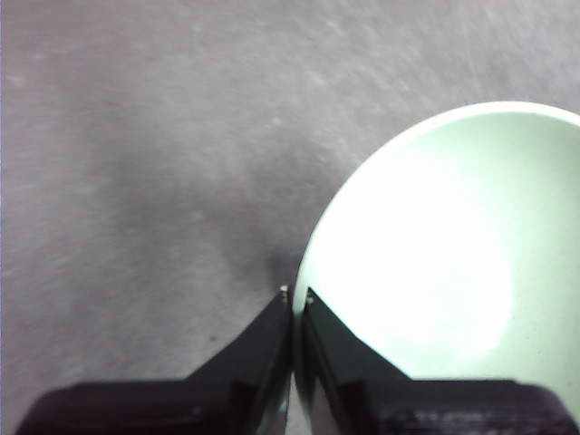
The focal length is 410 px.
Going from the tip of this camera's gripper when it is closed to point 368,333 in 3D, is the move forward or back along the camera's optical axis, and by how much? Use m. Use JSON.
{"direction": "forward", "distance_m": 0.040}

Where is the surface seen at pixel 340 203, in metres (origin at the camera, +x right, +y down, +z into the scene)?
(0.013, -0.004, 0.123)

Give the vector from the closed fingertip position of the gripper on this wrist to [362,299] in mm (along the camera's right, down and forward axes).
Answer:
(25, 2, 38)

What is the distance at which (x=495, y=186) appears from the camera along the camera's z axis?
16.3 centimetres

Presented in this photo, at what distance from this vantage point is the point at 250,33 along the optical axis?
1.540 feet

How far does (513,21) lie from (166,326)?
0.591 m

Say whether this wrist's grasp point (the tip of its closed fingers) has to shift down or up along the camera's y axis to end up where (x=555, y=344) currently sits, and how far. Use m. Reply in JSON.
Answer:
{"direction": "down", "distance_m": 0.023}

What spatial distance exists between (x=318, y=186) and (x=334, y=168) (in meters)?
0.029

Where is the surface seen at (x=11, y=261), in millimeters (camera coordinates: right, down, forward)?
(-226, 35, 328)

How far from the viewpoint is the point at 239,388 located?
63 mm

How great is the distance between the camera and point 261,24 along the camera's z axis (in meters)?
0.479

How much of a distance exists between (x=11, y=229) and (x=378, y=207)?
320 millimetres

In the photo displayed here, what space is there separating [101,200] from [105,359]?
13.4cm

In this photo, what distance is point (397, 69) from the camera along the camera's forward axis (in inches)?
19.36

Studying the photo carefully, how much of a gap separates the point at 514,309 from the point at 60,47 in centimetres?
45.8

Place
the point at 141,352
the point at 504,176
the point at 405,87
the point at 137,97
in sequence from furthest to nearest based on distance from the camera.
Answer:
the point at 405,87, the point at 137,97, the point at 141,352, the point at 504,176

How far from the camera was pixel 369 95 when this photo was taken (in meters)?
0.467

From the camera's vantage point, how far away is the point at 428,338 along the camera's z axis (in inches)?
6.92

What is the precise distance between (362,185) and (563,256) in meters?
0.093

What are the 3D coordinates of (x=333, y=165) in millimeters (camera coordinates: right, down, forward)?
(37, -54, 421)

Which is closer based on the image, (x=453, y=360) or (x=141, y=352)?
(x=453, y=360)

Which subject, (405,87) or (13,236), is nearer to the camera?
(13,236)

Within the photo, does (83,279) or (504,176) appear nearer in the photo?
(504,176)

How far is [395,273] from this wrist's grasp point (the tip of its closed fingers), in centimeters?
6.0

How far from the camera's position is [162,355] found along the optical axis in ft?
1.049

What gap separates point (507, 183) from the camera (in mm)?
162

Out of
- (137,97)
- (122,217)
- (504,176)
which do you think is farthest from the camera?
(137,97)
